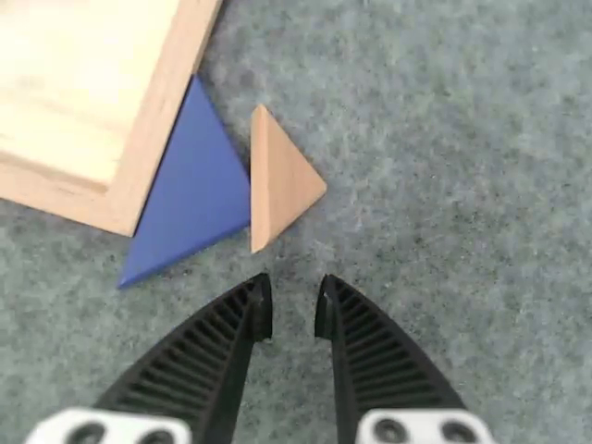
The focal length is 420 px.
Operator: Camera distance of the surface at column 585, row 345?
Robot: Roughly 0.156 meters.
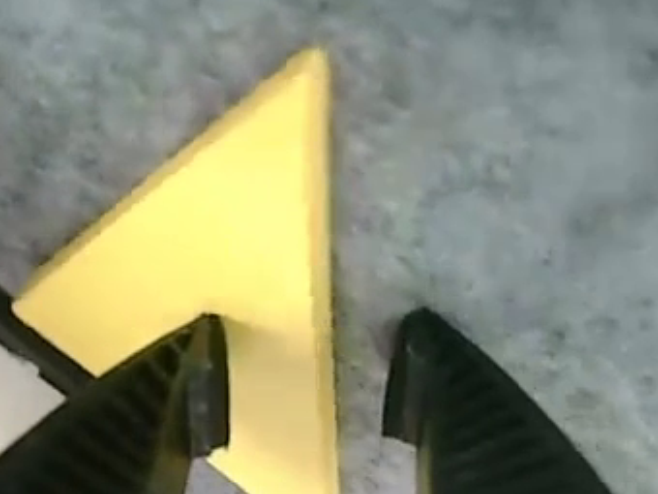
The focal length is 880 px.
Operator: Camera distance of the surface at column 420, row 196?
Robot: Roughly 0.110 meters.
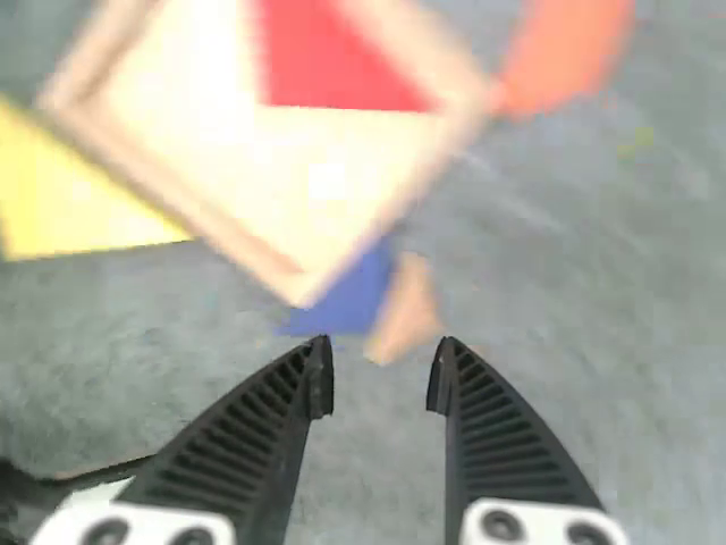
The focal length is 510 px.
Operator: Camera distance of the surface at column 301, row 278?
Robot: Roughly 0.217 meters.
